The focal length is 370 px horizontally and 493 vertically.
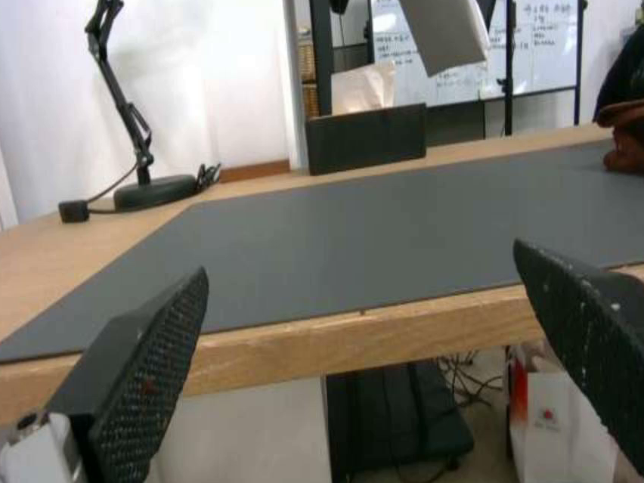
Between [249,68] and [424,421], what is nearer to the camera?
[249,68]

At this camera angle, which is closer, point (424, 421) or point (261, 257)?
point (261, 257)

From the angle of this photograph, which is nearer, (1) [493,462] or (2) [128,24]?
(2) [128,24]

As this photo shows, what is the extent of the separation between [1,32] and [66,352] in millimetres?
822

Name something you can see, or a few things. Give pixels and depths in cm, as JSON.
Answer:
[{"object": "mat", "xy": [388, 216], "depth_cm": 35.3}]

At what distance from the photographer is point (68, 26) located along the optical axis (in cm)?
75.2

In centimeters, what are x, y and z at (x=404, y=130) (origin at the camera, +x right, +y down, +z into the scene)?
(16.1, -16.1, 70.4)

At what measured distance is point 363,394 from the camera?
125.3 cm

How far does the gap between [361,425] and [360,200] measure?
34.52 inches

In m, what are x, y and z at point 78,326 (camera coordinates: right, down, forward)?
(-0.161, 0.042, 0.245)

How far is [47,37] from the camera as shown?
0.76 meters

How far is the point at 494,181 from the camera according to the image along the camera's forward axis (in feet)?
1.38

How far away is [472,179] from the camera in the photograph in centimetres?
43.9

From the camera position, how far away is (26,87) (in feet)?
2.54

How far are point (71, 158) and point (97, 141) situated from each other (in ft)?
0.22

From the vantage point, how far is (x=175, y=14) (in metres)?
0.76

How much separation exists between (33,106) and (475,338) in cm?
95.0

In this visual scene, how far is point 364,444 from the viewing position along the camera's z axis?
43.33 inches
